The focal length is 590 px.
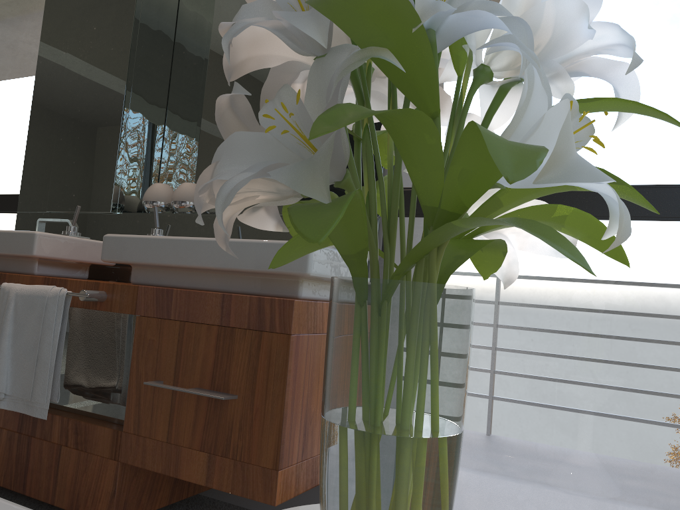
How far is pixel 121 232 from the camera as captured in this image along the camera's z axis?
2.35m

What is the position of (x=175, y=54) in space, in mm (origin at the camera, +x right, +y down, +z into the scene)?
(-734, -868, 2630)

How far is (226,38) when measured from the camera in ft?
1.71

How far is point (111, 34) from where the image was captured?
2.49 m

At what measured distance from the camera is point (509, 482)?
6.14m

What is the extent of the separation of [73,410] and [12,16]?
7.63 metres

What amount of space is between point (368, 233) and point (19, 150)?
5.08 meters

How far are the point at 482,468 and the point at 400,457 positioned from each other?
6.26 metres

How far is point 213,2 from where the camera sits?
256cm

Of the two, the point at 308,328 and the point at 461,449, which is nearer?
the point at 461,449

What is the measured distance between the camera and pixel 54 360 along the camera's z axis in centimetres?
164

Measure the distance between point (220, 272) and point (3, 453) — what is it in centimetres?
92

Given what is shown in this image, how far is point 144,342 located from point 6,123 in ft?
13.6

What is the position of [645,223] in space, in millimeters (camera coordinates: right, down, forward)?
(1957, -164, 3769)

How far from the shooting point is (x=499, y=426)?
3736mm

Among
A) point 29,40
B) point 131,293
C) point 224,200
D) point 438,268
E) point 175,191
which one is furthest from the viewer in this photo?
point 29,40

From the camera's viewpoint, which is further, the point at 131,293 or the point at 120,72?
the point at 120,72

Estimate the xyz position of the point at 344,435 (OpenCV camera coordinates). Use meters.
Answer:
(0.00, 0.16, 0.52)

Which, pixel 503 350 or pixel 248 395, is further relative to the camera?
pixel 503 350

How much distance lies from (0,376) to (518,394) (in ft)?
9.80

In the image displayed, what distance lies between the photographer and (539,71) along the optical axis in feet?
1.43

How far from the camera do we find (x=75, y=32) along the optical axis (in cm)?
260

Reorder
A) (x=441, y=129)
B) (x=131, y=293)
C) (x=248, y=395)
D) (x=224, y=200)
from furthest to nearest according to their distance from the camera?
(x=441, y=129), (x=131, y=293), (x=248, y=395), (x=224, y=200)
